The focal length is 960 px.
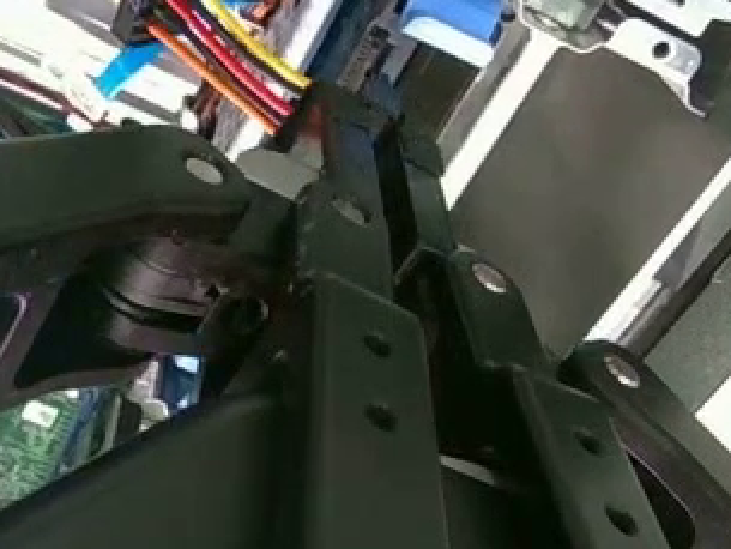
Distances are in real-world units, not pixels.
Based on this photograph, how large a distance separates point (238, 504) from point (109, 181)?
0.038 meters

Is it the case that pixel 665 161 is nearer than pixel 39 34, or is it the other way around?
pixel 665 161

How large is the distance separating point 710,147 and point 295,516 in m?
0.144

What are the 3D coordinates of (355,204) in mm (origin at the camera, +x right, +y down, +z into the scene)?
(-1, -9, 122)

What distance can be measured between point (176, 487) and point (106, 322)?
4.0cm

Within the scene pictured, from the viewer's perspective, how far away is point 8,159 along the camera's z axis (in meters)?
0.091

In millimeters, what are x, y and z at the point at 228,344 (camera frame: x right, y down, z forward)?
(-17, 8, 115)

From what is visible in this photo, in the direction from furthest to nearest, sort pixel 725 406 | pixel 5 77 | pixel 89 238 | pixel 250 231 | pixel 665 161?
pixel 725 406
pixel 5 77
pixel 665 161
pixel 250 231
pixel 89 238

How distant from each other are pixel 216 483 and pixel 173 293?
3.8cm

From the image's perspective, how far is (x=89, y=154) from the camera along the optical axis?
0.323 feet

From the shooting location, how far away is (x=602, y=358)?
125mm

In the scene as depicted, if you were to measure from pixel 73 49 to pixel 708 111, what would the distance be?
23.3 centimetres

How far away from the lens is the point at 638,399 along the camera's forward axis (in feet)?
0.387

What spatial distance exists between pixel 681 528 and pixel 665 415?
1.4cm

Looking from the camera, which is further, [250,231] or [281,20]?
[281,20]

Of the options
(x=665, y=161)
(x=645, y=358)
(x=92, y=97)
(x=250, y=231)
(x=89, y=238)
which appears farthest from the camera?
(x=92, y=97)

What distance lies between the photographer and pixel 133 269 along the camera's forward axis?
10.7 cm

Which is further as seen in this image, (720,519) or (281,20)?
(281,20)

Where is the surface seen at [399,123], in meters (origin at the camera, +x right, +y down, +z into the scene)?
(0.005, -0.024, 0.153)

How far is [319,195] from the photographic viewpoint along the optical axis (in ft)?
0.392

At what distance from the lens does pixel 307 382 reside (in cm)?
8.5

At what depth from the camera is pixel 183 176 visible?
10.5 centimetres

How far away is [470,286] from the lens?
123 millimetres
